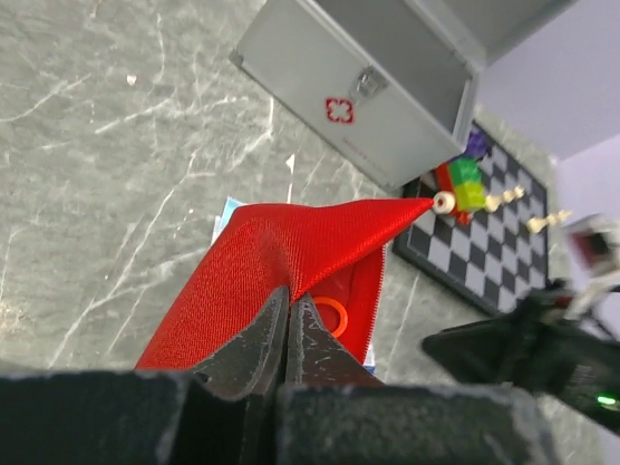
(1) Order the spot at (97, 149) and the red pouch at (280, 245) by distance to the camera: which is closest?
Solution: The red pouch at (280, 245)
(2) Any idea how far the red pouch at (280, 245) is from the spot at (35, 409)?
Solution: 14.3 cm
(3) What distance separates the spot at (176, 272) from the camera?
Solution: 37.2 cm
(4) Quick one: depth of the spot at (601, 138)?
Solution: 84.5 cm
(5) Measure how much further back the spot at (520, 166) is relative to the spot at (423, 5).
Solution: 23.3 cm
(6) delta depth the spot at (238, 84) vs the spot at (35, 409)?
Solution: 44.6 cm
